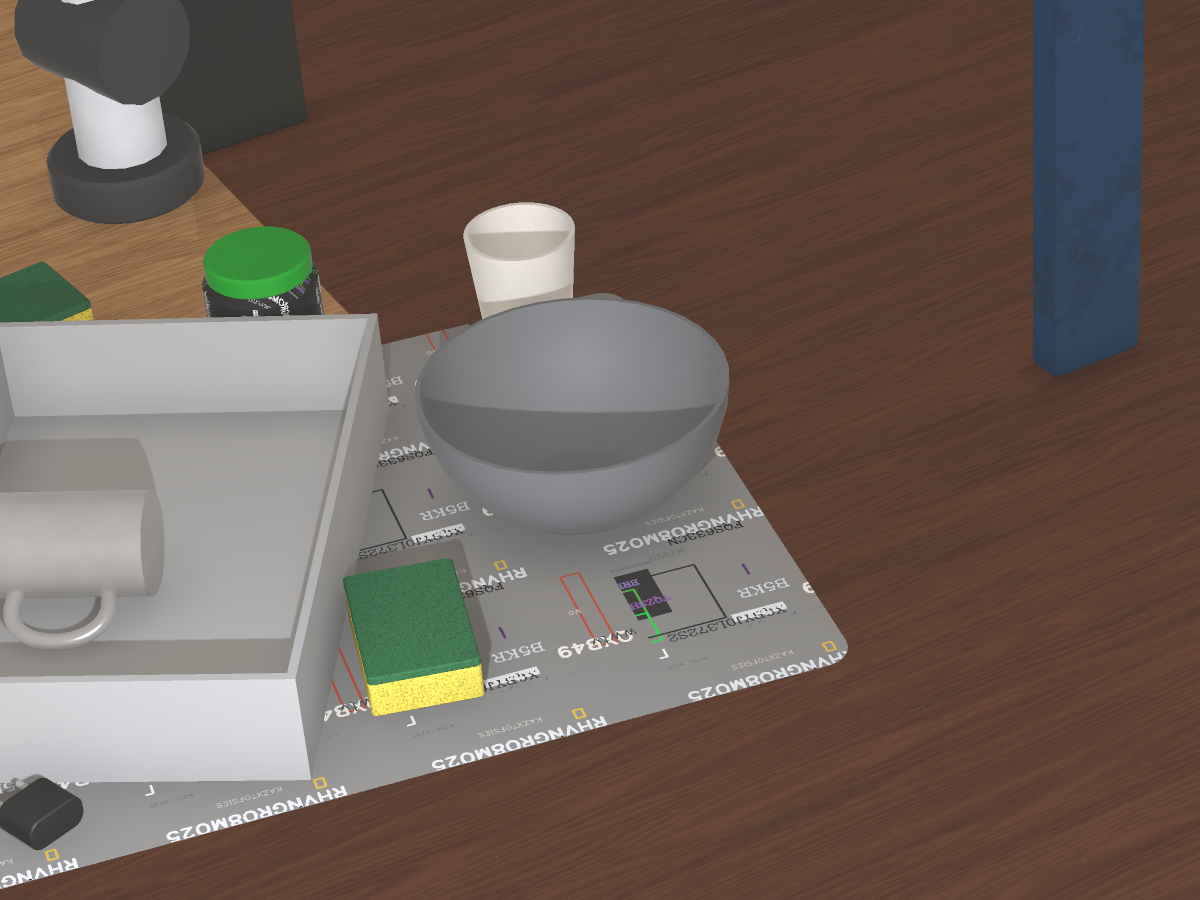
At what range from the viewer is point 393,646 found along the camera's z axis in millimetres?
2036

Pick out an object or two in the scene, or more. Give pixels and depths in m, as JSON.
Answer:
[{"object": "mug", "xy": [78, 554], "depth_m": 2.094}, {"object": "sponge", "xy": [413, 637], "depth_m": 2.042}]

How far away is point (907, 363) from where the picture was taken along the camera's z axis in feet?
12.447

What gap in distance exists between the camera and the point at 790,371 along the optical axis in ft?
12.460

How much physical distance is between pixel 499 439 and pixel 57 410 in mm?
312

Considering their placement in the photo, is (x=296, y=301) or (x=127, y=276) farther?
(x=127, y=276)

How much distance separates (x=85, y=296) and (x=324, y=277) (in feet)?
5.221

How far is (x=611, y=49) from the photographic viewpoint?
443.6cm

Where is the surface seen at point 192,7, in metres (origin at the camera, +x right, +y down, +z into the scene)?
(-0.495, -0.537, 4.175)

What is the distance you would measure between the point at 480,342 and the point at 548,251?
2.99 inches

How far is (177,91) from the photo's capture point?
4.222 meters

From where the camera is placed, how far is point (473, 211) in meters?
4.129

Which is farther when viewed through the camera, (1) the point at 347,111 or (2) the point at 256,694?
(1) the point at 347,111

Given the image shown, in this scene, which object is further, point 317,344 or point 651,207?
point 651,207

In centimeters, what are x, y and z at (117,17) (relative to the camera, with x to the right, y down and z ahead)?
(-34.1, -30.6, 243.2)

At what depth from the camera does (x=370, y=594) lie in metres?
2.079

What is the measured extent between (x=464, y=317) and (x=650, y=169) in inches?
14.82

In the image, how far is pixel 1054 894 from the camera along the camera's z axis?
3.081 meters
